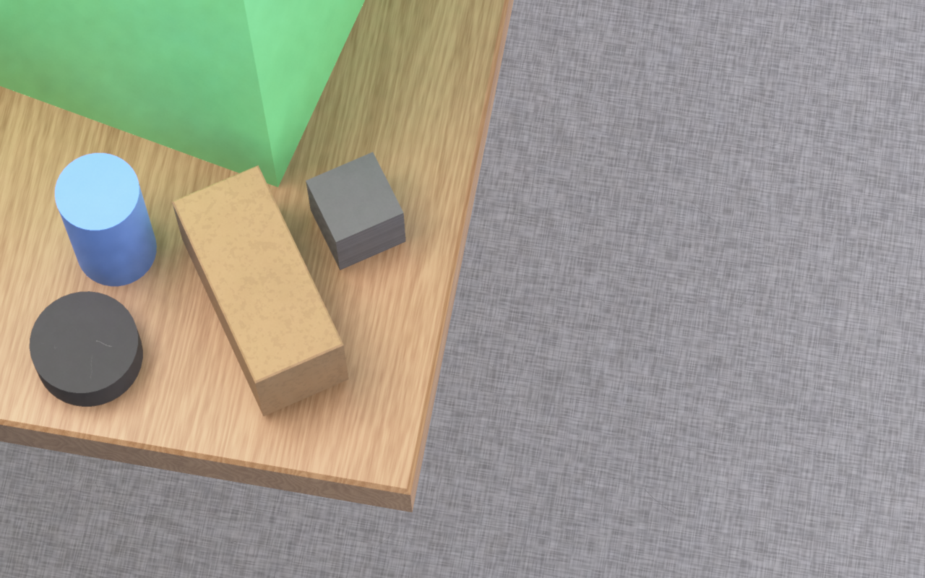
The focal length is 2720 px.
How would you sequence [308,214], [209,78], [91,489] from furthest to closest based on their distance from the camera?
[91,489]
[308,214]
[209,78]

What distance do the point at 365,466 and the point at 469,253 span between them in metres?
0.752

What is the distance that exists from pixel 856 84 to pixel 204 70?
3.025ft

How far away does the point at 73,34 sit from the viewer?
1186 mm

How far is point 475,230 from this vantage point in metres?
1.955

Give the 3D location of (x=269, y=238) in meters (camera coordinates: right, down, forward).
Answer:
(-0.085, -0.022, 1.198)

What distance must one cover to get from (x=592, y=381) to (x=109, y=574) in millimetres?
361

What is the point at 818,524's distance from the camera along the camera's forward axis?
1870mm

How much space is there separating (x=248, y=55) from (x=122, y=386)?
0.173 metres

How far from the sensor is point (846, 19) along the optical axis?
79.32 inches

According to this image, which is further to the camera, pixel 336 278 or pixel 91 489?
pixel 91 489

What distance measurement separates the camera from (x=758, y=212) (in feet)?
6.422

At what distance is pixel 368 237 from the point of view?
1222 mm

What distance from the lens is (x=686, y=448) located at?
189.2 centimetres

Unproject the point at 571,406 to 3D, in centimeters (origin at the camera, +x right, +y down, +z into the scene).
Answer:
(7.7, 8.2, 190.4)

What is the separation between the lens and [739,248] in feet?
6.388

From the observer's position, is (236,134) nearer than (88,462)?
Yes
